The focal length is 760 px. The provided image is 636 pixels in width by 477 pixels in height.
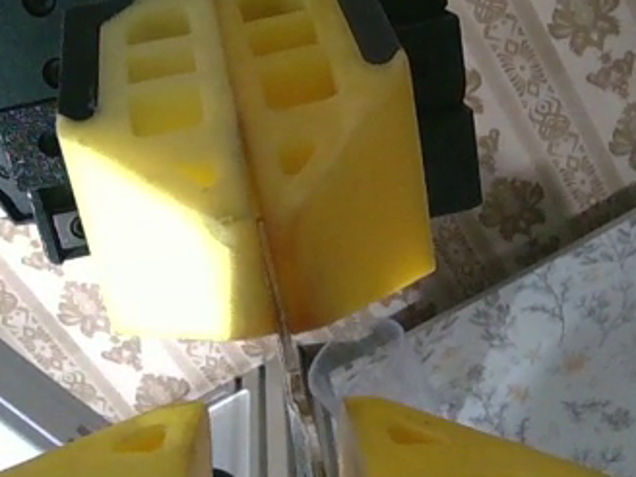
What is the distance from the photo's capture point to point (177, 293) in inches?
3.85

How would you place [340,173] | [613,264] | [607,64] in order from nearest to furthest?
[340,173] → [613,264] → [607,64]

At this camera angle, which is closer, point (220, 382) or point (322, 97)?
point (322, 97)

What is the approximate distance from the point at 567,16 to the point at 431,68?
0.585 m

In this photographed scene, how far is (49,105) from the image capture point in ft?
0.502

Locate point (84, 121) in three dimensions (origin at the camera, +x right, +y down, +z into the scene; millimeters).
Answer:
(-33, -16, 103)

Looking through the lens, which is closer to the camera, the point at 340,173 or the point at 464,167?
the point at 340,173

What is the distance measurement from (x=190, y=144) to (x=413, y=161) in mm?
32

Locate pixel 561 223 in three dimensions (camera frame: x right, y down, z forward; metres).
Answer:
(0.244, -0.017, 0.783)

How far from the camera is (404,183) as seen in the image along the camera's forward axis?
10.6cm

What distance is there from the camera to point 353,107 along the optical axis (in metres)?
0.100

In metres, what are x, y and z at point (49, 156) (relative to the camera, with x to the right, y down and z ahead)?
(-0.058, -0.018, 0.160)

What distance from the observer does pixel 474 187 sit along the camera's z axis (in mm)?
170

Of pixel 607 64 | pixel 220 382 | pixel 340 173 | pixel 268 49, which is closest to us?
pixel 340 173

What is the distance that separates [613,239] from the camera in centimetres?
68.1

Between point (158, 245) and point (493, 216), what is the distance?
70.4 cm

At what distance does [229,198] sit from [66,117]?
0.032m

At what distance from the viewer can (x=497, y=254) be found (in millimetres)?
793

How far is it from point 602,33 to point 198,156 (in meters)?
0.685

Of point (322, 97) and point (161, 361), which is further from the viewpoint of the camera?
point (161, 361)

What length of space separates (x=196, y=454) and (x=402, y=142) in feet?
0.162

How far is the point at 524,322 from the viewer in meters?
0.662

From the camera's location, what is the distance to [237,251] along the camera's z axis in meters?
0.087
